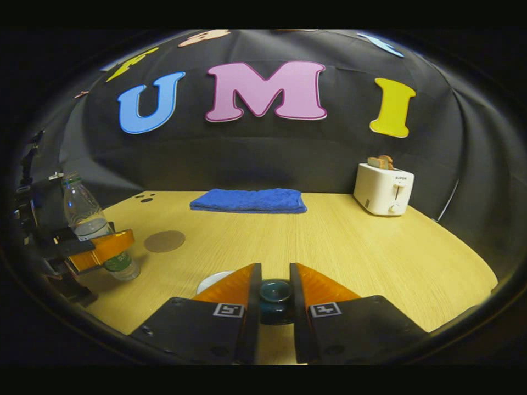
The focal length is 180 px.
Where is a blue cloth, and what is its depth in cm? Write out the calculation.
Location: (269, 201)
Endpoints: (195, 199), (302, 200)
Size in pixels = sqrt((302 - 195)**2 + (200 - 199)**2) = 107 px
Real size ~ 37.0 cm
Distance = focal length * real size / size in pixels = 180 * 37.0 / 107 = 62.2 cm
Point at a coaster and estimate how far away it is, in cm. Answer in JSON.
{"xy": [167, 240], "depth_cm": 35.4}
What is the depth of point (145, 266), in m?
0.255
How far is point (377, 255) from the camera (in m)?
0.296
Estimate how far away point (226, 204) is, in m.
0.552
